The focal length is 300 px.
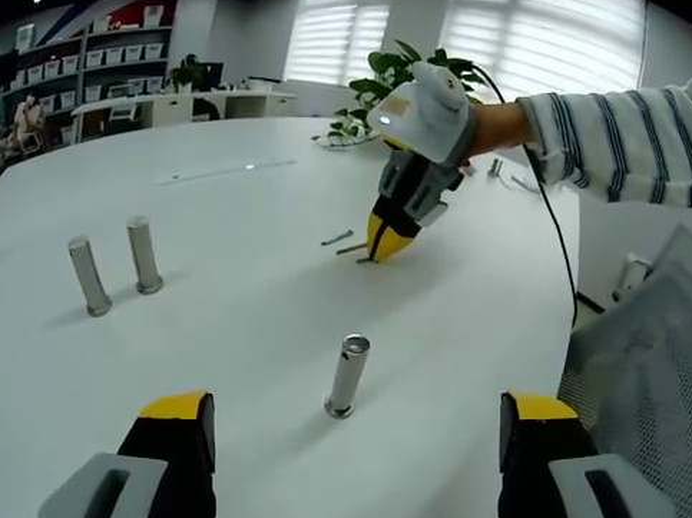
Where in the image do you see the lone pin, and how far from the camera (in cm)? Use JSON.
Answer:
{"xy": [347, 374], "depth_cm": 14.8}

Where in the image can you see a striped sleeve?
(648, 130)

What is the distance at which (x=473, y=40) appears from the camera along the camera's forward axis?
1880 mm

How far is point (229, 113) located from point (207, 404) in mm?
4078

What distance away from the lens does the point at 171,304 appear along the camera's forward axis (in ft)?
0.714

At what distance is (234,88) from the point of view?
3.052 m

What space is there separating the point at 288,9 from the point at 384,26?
6.230ft

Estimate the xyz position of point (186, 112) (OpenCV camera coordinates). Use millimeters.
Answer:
(-1459, -1348, 2260)

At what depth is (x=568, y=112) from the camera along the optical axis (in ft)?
0.669

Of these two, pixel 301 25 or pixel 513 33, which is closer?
pixel 513 33

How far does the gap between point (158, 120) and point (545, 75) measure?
3.233 m

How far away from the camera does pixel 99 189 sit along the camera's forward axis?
0.371 metres

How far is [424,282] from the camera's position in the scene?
31.0 centimetres

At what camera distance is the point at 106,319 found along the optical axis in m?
0.184

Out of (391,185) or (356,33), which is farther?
(356,33)

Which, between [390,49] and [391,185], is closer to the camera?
[391,185]

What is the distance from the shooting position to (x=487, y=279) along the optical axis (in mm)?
341

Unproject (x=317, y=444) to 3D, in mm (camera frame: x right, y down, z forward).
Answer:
(-17, 107, 150)

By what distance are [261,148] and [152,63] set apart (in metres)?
4.658
